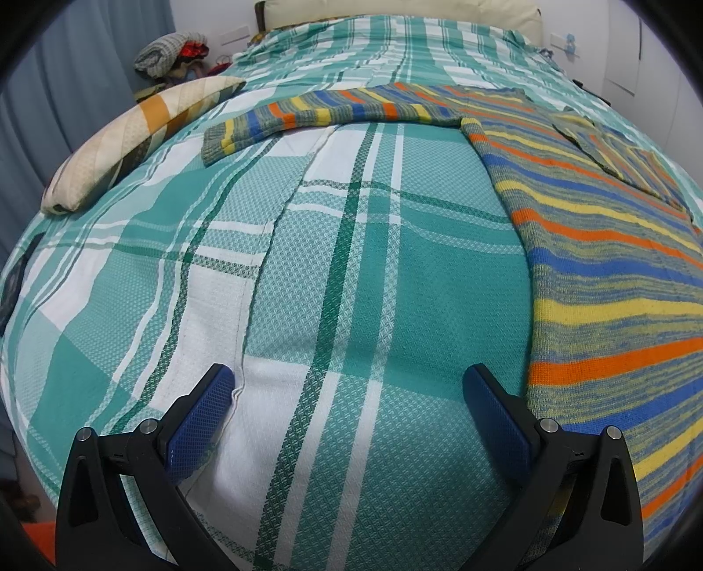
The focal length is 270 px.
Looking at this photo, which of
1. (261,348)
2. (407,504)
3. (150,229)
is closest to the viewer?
(407,504)

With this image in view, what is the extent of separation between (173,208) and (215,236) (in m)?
0.06

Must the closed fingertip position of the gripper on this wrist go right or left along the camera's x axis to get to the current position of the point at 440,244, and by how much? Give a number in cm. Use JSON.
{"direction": "right", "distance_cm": 3.7}

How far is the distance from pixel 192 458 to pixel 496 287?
115mm

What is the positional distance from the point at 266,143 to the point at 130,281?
13.4cm

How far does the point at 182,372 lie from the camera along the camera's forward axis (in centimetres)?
7.9

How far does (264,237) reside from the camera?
0.359ft

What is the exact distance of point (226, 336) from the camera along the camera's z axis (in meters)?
0.09

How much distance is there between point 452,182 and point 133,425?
18.1cm

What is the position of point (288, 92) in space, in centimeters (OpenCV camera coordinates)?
(-7.8, -25.8, 27.8)

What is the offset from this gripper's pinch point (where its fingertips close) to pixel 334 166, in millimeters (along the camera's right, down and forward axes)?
(-8, -104, 10)

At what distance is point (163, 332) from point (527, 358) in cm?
13.5

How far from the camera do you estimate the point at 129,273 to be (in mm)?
112

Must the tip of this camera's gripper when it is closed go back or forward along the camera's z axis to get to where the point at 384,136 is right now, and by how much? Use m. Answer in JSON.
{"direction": "forward", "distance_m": 0.033}

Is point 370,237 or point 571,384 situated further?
point 370,237

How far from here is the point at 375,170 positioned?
0.14m

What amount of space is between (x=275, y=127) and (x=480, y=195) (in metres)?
0.16

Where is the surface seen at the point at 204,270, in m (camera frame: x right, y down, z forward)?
(-0.060, -0.008, 0.103)

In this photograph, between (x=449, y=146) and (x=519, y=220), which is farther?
(x=449, y=146)

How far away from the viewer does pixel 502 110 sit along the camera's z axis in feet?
0.69

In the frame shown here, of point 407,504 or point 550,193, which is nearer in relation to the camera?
point 407,504

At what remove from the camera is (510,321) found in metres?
0.08

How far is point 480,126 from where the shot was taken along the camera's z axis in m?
0.17

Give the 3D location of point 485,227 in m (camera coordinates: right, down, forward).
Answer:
(0.061, -0.028, 0.107)

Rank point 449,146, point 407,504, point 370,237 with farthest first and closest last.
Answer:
point 449,146 → point 370,237 → point 407,504

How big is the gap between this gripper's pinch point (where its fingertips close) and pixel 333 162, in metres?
0.11

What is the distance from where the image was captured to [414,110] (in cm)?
18.3
